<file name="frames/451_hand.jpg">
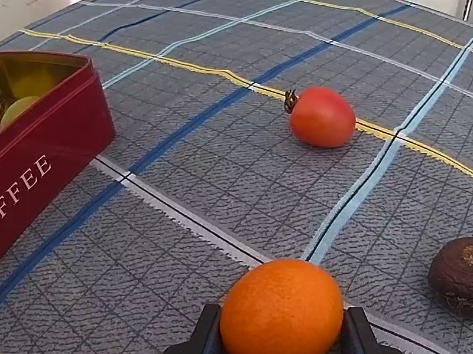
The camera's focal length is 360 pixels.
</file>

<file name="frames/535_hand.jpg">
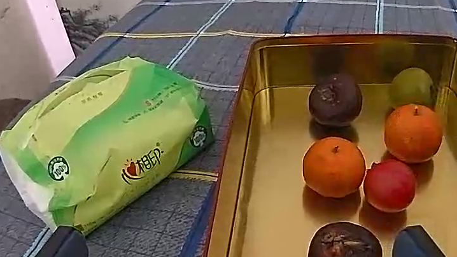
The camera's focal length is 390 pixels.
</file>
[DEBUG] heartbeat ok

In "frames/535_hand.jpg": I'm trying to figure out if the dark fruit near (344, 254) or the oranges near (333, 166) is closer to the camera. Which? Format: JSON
{"answer": "dark fruit"}
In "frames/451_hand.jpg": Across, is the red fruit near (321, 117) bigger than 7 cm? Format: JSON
{"answer": false}
